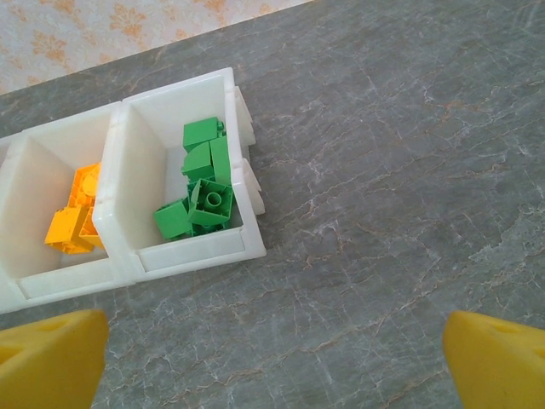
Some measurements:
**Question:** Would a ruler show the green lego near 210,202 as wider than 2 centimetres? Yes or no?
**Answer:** Yes.

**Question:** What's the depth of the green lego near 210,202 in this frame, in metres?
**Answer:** I'd say 0.300 metres.

